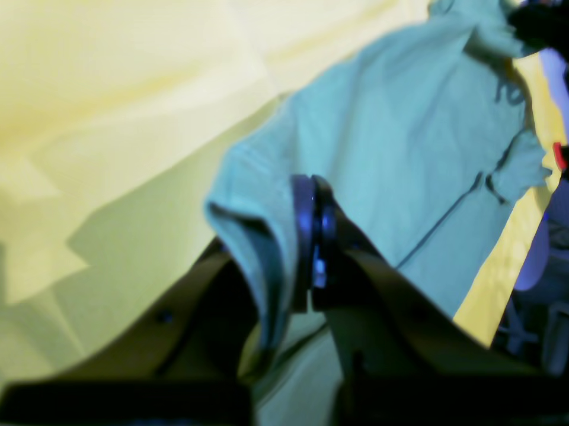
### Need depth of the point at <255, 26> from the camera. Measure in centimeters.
Around 20.7 cm

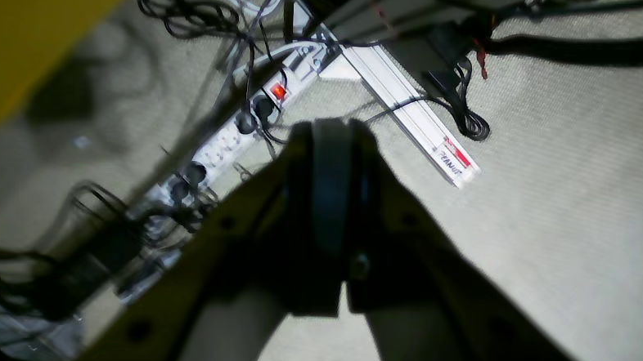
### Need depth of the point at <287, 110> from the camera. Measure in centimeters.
Around 89.0 cm

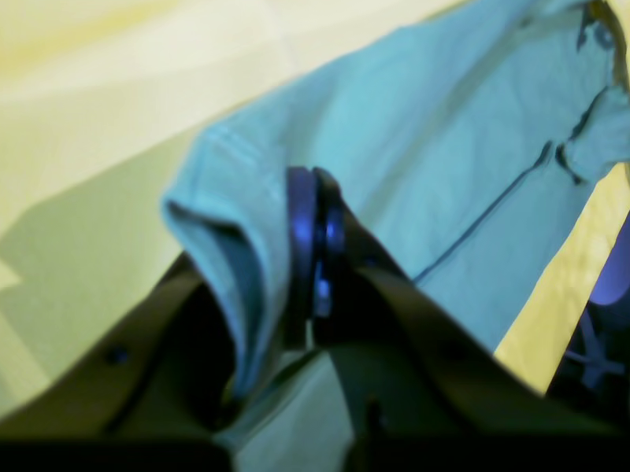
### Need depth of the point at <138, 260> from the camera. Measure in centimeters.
Around 16.6 cm

